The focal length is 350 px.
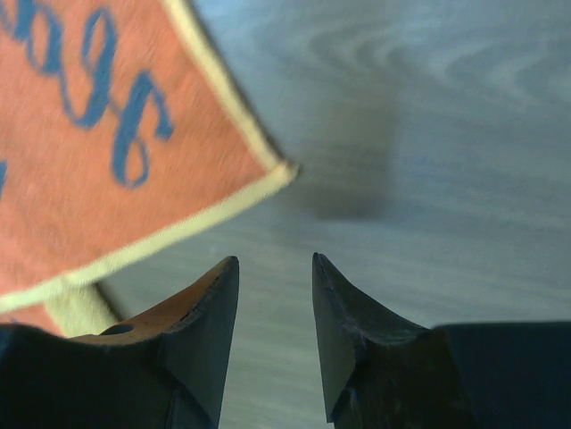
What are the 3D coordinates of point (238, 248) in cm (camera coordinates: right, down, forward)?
(-2.6, 1.7, 19.2)

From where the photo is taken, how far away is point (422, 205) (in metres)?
0.159

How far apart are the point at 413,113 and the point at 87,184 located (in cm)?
16.5

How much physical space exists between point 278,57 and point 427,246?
0.109 meters

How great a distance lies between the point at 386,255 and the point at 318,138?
0.226 ft

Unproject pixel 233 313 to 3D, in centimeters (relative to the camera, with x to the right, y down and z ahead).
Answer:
(-2.0, 3.5, 13.0)

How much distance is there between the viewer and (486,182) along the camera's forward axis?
0.149 metres

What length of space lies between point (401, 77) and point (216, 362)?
11.8 centimetres

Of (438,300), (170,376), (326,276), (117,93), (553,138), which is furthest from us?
(438,300)

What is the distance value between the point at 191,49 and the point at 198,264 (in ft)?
0.374

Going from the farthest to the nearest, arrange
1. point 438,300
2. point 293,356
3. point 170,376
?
point 293,356 → point 438,300 → point 170,376

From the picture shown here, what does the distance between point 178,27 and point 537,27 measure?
0.129m

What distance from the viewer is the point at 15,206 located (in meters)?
0.204

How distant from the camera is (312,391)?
25.0 centimetres

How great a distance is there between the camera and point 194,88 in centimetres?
14.9

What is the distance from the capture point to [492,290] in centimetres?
17.7

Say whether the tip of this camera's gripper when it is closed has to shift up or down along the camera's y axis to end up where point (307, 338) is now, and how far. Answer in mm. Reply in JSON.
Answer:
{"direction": "down", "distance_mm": 56}

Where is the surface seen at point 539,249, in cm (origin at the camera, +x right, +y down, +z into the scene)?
(11.6, 1.5, 16.1)

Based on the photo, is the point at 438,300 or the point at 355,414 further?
the point at 438,300

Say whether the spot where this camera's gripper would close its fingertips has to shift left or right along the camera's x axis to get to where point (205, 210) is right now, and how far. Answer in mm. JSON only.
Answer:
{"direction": "left", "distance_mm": 37}

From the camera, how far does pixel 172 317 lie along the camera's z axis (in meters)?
0.082

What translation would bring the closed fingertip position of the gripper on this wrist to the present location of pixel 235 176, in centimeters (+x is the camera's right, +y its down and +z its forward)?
(-1.9, -3.8, 1.9)

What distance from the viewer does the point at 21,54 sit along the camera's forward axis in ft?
0.504

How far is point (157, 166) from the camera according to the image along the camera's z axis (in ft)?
0.568

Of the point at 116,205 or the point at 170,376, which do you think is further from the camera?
the point at 116,205

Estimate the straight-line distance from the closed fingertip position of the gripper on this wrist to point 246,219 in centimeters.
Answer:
4.0

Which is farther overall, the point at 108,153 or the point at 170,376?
the point at 108,153
